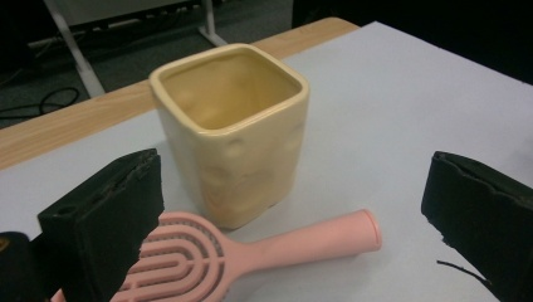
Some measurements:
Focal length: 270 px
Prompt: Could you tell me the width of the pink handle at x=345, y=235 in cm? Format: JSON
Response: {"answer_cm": 2.1}

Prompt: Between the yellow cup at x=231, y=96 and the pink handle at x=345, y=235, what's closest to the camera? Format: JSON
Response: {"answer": "pink handle"}

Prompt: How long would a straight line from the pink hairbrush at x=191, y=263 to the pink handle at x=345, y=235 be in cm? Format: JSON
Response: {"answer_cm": 10.3}

